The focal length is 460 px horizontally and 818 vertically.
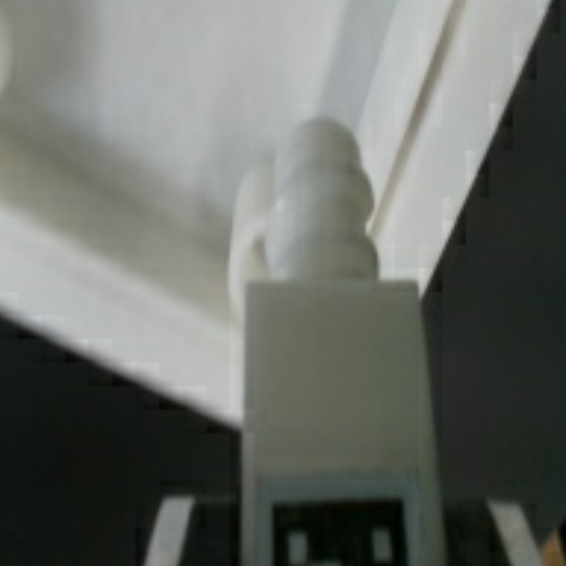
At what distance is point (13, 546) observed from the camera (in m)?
0.27

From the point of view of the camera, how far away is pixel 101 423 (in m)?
0.23

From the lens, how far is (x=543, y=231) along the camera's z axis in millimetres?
188

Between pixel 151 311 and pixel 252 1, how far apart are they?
71mm

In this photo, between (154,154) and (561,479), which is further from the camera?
(561,479)

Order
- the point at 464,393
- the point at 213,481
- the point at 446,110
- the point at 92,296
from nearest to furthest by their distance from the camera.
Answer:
1. the point at 446,110
2. the point at 92,296
3. the point at 464,393
4. the point at 213,481

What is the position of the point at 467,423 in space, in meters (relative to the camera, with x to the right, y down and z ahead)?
(0.092, 0.039, 0.228)

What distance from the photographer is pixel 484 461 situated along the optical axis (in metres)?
0.24

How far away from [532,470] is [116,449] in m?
0.21

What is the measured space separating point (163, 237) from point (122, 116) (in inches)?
1.18

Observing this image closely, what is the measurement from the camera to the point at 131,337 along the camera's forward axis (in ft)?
0.57

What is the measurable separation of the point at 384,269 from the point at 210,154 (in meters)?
0.07

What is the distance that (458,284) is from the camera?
19.9 centimetres

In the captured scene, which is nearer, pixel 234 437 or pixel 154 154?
pixel 154 154

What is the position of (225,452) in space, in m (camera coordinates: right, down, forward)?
(-0.029, 0.048, 0.238)

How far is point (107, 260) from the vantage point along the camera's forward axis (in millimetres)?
169

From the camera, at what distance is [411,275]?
0.16 metres

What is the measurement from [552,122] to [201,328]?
0.14 metres

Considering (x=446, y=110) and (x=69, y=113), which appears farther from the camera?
(x=69, y=113)

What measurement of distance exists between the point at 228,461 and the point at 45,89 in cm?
12.7

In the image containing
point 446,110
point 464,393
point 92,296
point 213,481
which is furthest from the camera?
point 213,481

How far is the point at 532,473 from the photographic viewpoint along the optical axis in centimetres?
24.0

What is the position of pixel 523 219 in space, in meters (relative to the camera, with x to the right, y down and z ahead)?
(0.098, -0.015, 0.187)
